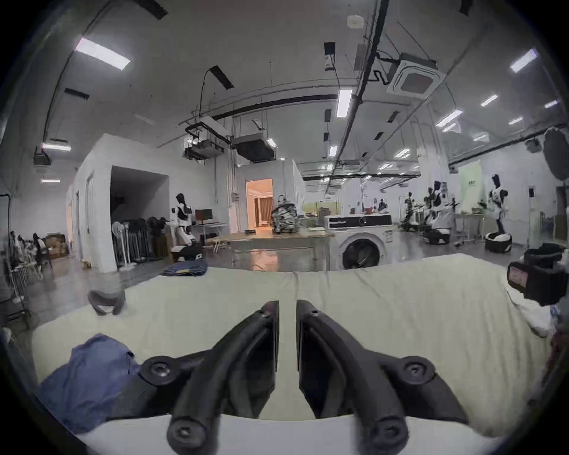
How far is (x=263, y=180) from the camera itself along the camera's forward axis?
6.58 metres

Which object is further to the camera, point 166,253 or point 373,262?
point 166,253

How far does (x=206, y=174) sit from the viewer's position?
5.89 metres

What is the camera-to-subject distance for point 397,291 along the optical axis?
1.718ft

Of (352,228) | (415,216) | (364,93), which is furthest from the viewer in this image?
(415,216)

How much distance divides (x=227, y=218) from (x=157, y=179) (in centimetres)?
284.5

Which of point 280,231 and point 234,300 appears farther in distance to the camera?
point 280,231

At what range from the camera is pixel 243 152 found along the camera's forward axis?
5.42m

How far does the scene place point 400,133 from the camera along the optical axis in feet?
18.97

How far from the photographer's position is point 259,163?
21.307 ft

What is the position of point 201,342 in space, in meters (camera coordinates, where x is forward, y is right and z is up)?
(0.345, -0.218, -0.302)

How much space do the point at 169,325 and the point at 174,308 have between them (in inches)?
4.42

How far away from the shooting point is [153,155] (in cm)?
356.9

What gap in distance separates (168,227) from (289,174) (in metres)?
4.67

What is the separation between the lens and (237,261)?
65.53 inches

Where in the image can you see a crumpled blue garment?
[89, 379]

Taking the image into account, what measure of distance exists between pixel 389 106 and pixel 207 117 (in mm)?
6857

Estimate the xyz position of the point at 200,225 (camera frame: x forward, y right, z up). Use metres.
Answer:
(5.088, -2.741, 0.079)
